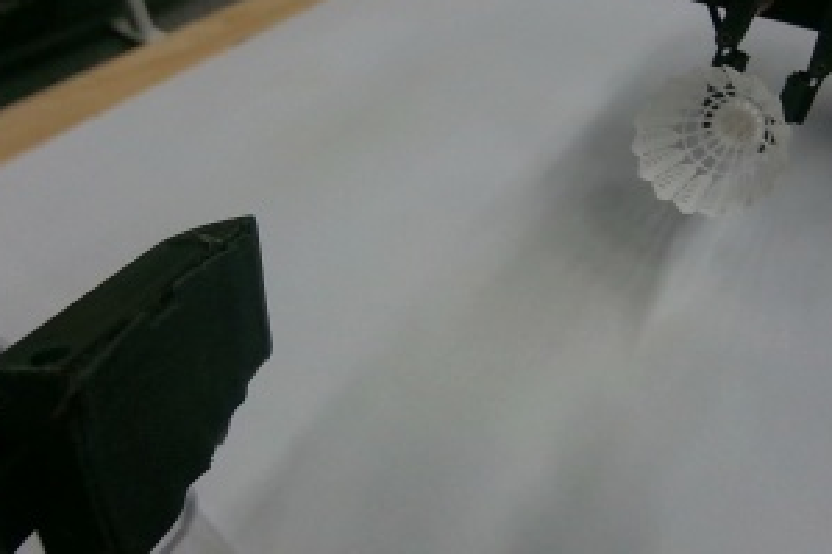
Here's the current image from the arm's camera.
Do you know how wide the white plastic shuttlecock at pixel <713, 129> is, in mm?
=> 68 mm
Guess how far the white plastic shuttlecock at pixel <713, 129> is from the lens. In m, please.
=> 0.282 m
